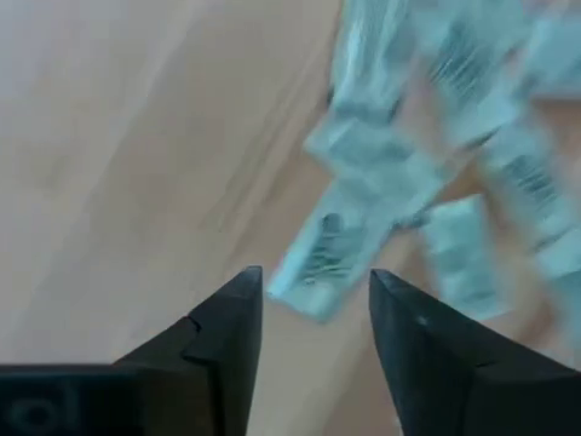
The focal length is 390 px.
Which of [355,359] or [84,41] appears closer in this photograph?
[84,41]

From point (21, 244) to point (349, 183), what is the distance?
0.148 m

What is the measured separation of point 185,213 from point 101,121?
53 mm

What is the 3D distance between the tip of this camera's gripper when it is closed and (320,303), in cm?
7.7

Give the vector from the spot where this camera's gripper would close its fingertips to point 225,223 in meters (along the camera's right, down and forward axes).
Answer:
(-0.038, -0.018, 0.066)

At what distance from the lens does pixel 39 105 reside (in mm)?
163

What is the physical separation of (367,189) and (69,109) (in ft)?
0.439

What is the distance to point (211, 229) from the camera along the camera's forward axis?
0.176 metres

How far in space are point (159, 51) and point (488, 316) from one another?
196 mm

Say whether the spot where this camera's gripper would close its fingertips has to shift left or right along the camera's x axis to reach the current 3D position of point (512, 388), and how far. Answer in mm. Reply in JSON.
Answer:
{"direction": "right", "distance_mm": 20}

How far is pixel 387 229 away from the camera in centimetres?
18.3

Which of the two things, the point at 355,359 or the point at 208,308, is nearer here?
the point at 208,308

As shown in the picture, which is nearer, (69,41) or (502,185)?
(69,41)

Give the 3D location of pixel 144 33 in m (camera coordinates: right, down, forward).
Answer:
(-0.061, -0.078, 0.164)

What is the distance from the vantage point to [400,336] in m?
0.085

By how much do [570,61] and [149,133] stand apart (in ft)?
0.634

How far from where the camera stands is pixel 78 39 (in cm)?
16.2

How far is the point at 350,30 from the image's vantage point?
0.169m

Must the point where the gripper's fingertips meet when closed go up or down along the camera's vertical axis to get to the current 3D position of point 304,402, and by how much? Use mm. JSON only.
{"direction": "down", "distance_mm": 70}

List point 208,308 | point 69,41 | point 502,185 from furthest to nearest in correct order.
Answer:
point 502,185, point 69,41, point 208,308

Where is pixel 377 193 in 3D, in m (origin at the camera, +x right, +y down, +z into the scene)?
(0.039, -0.011, 0.180)

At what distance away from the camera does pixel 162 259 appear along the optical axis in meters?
0.175

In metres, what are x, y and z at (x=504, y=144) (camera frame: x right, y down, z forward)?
(0.099, -0.034, 0.182)

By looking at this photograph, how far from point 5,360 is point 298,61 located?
0.618 ft

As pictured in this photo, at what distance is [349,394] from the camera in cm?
19.1

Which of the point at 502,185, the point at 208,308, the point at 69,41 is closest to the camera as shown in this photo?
the point at 208,308

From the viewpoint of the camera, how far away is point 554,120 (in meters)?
0.185
